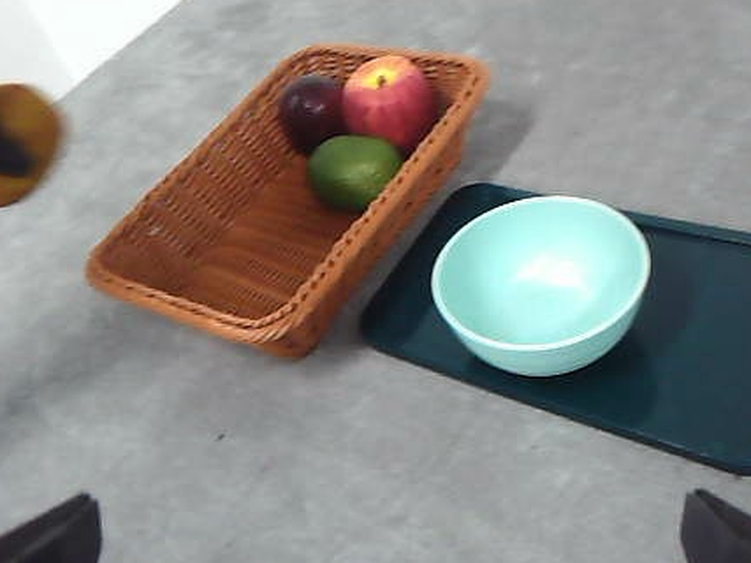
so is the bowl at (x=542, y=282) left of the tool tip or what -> no
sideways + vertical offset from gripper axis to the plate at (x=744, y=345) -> Move 0.197 meters to the right and 0.098 meters down.
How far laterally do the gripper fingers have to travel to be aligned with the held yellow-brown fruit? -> That's 0.194 meters to the left.
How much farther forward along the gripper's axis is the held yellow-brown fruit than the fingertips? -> Around 0.339 meters forward.
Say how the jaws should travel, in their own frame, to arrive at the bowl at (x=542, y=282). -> Measured from the fingertips in the gripper frame, the bowl at (x=542, y=282) lies 0.095 meters to the right, 0.081 meters down and 0.368 meters forward.
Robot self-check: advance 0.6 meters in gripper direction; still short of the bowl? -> no
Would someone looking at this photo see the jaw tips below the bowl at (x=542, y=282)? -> Yes.
